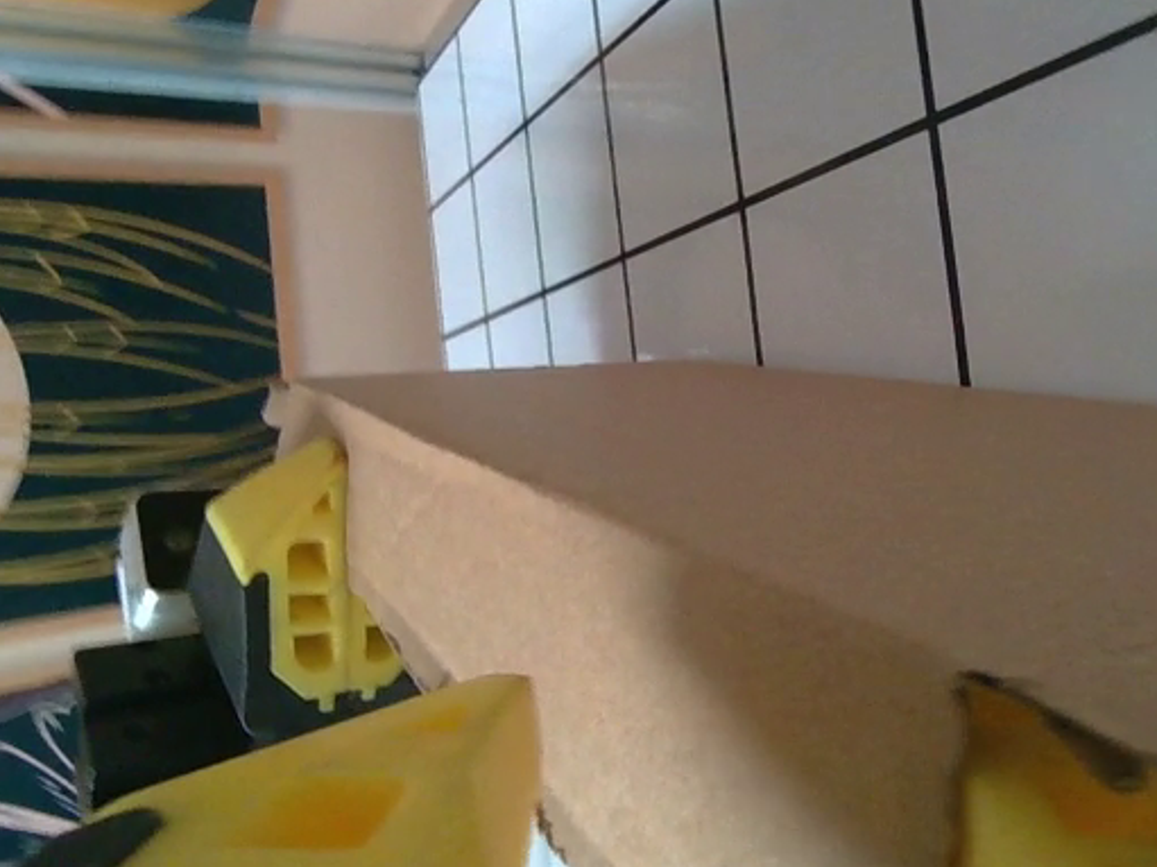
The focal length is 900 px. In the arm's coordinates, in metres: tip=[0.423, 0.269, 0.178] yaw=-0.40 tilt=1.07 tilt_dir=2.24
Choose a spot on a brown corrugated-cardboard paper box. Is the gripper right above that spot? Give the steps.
Brown corrugated-cardboard paper box: at (746, 571)
Where the gripper would land: (713, 717)
Offset right in the image ≈ 0.002 m
Offset up in the image ≈ 0.015 m
Image right, in the arm's axes = (cos(yaw), sin(yaw)) = (cos(-0.40), sin(-0.40)) = (0.921, -0.389)
Image up, in the arm's axes = (-sin(yaw), cos(yaw)) = (0.389, 0.921)
Move = offset right · image right + offset up · image up = 0.002 · (0.921, -0.389) + 0.015 · (0.389, 0.921) = (0.008, 0.013) m
Target = tip + move = (0.423, 0.269) + (0.008, 0.013) = (0.431, 0.282) m
Distance to move = √(0.008² + 0.013²) = 0.015 m
Lined up (within 0.02 m)? 0.015 < 0.02, so yes
